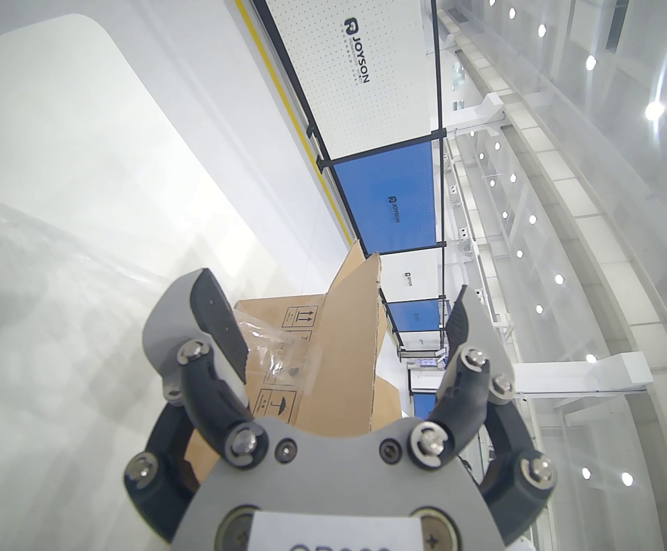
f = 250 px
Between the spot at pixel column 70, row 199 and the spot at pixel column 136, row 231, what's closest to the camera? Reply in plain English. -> The spot at pixel column 70, row 199, by the look of it.
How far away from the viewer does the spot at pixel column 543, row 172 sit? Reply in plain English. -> That's 7.38 m.
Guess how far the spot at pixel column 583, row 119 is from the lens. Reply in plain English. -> Roughly 6.17 m from the viewpoint.
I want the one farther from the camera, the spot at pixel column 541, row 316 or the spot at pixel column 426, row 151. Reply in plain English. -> The more distant is the spot at pixel column 541, row 316.
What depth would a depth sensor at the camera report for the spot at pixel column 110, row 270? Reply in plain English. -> Approximately 0.24 m.
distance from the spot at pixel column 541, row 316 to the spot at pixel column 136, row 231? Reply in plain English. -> I'd say 9.87 m.
